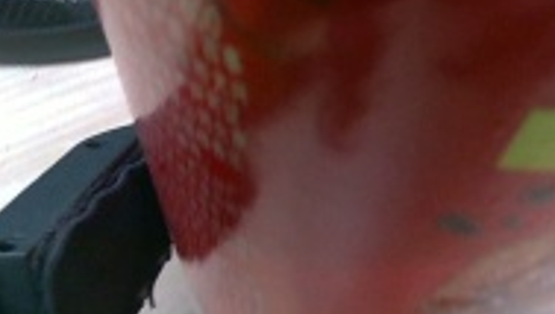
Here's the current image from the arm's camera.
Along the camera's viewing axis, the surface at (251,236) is 5.9 centimetres out.
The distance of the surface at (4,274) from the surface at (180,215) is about 1.8 centimetres.
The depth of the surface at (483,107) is 3.8 centimetres.
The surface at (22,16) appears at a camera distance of 20.3 centimetres.
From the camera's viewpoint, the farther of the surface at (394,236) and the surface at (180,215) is the surface at (180,215).
